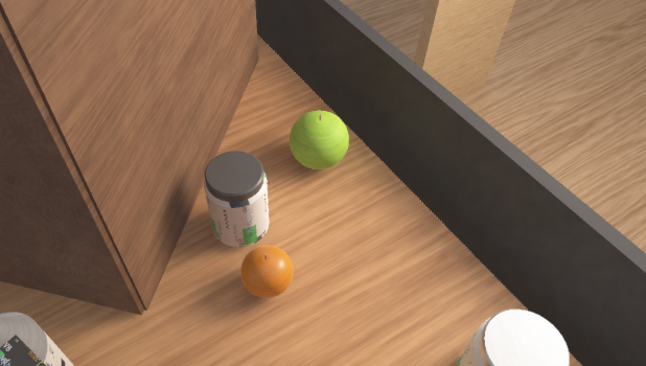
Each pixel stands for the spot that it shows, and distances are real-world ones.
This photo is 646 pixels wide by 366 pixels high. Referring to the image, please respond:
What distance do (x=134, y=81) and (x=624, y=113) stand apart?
1.96 meters

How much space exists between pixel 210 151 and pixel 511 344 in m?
0.45

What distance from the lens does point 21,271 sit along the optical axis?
59.2 centimetres

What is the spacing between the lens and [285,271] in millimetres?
608

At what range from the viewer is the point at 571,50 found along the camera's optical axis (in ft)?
7.25

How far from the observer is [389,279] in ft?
2.17

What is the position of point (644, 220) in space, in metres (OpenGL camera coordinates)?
(0.970, -0.113, -1.693)

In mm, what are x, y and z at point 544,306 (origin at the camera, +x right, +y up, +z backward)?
(288, -162, -720)

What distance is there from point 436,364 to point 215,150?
41.1cm

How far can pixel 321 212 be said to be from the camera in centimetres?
72.0

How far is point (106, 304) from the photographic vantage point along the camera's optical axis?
614 millimetres

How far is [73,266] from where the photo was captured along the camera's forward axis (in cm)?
54.9

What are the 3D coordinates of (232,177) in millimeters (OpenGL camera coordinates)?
(-104, 7, -610)

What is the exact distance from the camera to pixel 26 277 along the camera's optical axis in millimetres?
603

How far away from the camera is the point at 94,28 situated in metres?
0.41

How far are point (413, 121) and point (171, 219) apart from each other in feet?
1.21
